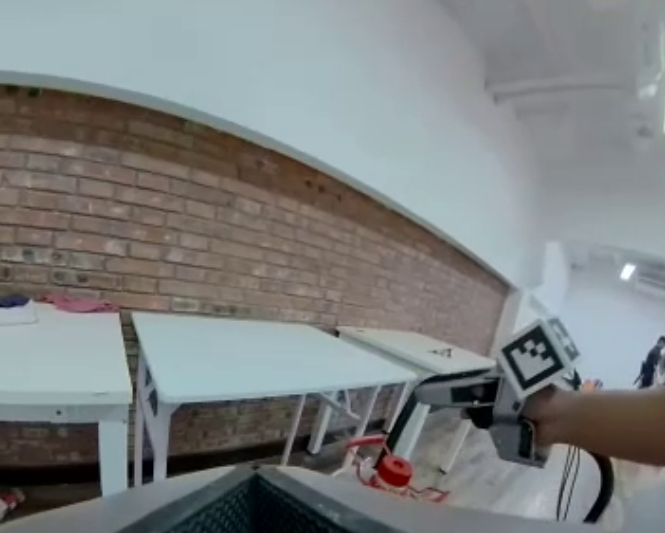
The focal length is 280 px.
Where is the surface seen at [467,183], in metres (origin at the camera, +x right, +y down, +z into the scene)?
(0.911, -0.573, 1.990)

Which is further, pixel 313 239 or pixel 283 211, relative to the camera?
pixel 313 239

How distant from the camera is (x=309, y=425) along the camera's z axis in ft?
4.765

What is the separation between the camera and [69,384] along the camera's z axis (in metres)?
0.278

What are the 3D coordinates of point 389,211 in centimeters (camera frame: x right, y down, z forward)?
(31.3, -30.2, 165.2)

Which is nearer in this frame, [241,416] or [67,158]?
[67,158]

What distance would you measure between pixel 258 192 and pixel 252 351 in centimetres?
65.2

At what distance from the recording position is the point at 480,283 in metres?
2.713

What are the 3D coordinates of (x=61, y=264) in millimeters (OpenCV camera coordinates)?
(-812, -51, 638)

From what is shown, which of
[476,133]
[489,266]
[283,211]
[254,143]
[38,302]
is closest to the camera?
[38,302]

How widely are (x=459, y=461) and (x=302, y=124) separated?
7.111ft

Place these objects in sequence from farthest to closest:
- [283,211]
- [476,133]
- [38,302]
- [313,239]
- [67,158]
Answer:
[476,133] → [313,239] → [283,211] → [67,158] → [38,302]

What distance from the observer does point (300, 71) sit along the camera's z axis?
1035 millimetres

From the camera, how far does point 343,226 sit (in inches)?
56.34

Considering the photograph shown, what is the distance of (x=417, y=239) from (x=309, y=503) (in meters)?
1.897

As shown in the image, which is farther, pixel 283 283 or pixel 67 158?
pixel 283 283

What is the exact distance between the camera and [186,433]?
37.56 inches

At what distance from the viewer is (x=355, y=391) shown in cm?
164.9

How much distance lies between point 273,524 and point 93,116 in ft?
3.610

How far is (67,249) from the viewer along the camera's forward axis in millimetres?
651

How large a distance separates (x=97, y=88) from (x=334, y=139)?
0.845m

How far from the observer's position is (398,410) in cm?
189.2

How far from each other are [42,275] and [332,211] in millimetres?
1185
